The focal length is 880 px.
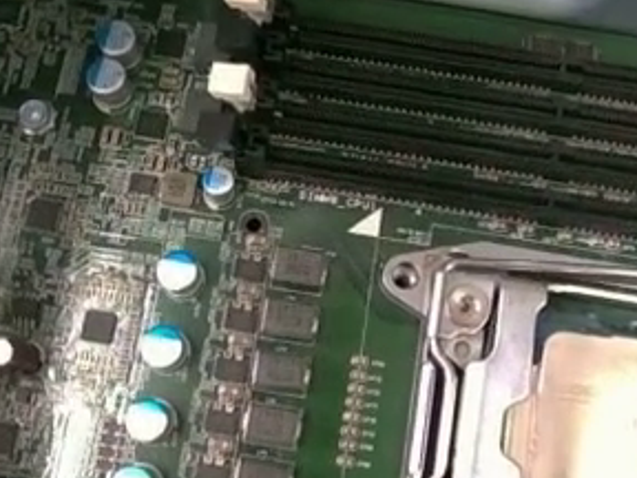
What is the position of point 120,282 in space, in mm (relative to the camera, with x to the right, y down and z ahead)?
(-40, 9, 178)

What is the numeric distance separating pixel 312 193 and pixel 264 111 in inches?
0.80

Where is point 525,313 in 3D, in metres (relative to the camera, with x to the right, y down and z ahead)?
(0.040, 0.014, 0.172)

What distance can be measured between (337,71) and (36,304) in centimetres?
7.8

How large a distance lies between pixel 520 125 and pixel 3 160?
10.9cm

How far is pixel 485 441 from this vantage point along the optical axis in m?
0.166

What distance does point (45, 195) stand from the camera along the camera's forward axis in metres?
0.181

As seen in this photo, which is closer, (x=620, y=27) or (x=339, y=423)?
(x=339, y=423)

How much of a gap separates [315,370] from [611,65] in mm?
91

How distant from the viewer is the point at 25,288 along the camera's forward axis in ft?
0.580

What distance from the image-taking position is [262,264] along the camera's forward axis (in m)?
0.178

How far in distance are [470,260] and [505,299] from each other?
1.1cm

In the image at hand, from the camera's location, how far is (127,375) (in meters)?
0.173

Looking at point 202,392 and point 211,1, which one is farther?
point 211,1

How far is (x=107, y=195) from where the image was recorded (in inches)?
7.16

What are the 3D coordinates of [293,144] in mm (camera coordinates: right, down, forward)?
(-5, -20, 184)

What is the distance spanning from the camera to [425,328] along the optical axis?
0.174 metres

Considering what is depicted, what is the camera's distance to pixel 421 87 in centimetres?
18.7

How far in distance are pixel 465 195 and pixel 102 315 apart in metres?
0.078

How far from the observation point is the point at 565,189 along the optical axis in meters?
0.184
